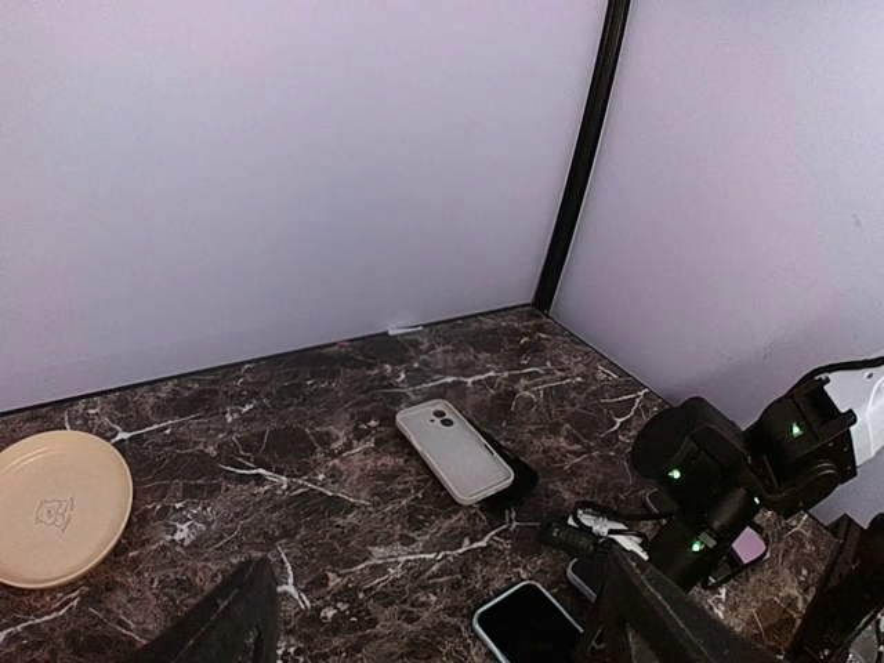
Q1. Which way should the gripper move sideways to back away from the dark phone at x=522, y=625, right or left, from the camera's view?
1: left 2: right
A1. 1

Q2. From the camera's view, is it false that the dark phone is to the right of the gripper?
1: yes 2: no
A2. 2

